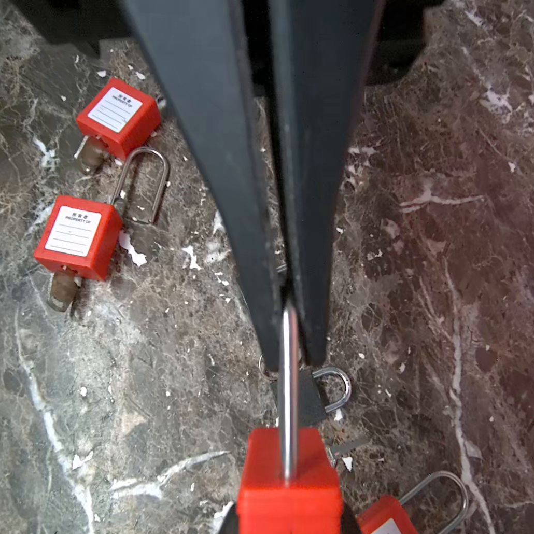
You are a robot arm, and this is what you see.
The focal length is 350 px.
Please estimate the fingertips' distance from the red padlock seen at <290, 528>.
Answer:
2.9 centimeters
